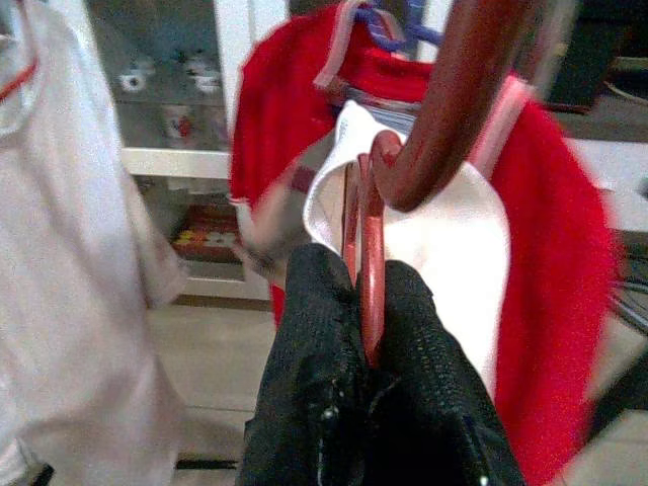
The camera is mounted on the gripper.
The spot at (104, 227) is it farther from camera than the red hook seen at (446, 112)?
Yes

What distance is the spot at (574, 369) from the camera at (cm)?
26.0 centimetres

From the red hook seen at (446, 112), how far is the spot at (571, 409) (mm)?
290 millimetres

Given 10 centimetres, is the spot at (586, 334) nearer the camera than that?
No

